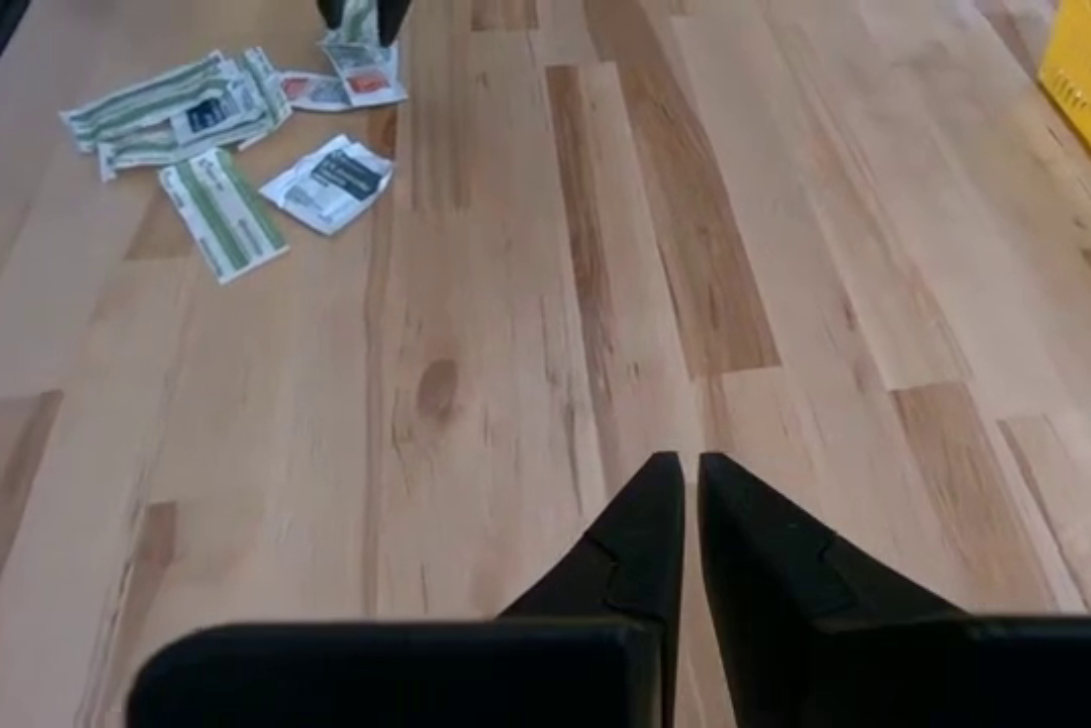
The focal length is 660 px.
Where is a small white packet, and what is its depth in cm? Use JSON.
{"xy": [332, 185], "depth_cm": 33.8}
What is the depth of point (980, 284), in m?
0.327
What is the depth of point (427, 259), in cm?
31.8
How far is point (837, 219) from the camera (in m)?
0.346
